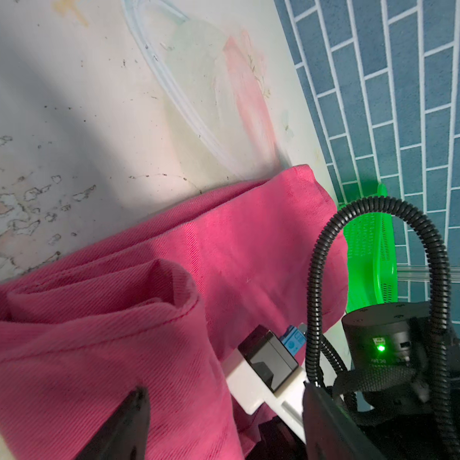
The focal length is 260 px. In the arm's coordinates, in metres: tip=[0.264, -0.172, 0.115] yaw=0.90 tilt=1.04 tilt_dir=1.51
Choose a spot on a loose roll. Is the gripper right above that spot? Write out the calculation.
Loose roll: pixel (105, 294)
Where the gripper would land: (85, 340)
Error right in the image: about -0.003 m
Error up in the image: about 0.027 m
Image right, in the arm's axes = (cos(yaw), sin(yaw)) = (cos(0.90), sin(0.90)) = (0.622, 0.783)
Image up, in the arm's axes = (-sin(yaw), cos(yaw)) = (-0.783, 0.622)
Move = error right * image right + error up * image up = -0.003 * (0.622, 0.783) + 0.027 * (-0.783, 0.622) = (-0.023, 0.014) m
New position = tip + move = (0.264, -0.172) + (-0.023, 0.014) = (0.241, -0.158) m
Length of the move = sqrt((-0.023)^2 + 0.014^2) = 0.027 m
Lined up (within 0.02 m)? 0.027 >= 0.02, so no
